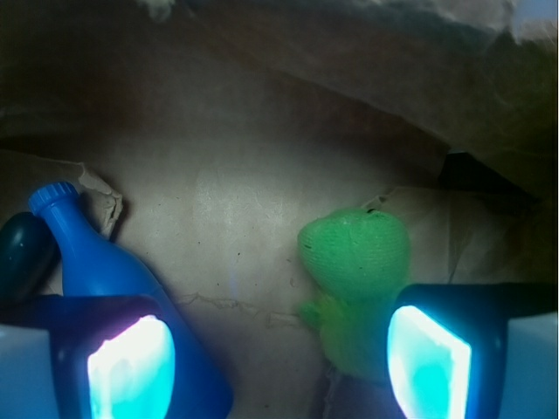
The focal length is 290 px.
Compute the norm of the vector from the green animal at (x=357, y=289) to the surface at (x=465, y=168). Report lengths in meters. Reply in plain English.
It's about 0.075 m.
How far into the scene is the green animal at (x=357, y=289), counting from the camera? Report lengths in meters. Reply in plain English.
0.090 m from the camera.
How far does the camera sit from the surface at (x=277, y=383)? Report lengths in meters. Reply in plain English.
That's 0.125 m.
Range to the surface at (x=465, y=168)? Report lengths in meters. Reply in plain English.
That's 0.117 m.
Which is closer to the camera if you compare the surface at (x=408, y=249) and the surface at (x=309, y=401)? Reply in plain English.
Closer: the surface at (x=408, y=249)
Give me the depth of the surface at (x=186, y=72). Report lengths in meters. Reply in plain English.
0.106 m, roughly.
